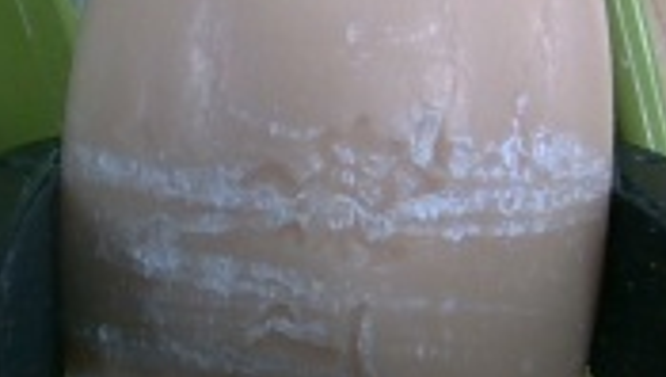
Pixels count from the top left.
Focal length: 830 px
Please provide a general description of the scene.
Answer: A smooth, shiny, peach-beige object fills most of the view, with whitish, bumpy marks across its surface. Dark parts, probably gripper fingers, are visible on either side of it. Bright green areas appear near the upper corners.
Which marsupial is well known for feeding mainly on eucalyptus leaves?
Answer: The koala.
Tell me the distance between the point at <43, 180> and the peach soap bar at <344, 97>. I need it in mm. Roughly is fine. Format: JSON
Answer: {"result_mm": 32}
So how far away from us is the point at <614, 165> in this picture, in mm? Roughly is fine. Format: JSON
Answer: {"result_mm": 91}
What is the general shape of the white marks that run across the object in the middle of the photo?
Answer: They form uneven, roughly horizontal bands.
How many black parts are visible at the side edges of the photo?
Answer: Two black parts.
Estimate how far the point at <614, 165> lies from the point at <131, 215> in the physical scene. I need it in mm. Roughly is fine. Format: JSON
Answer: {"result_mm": 51}
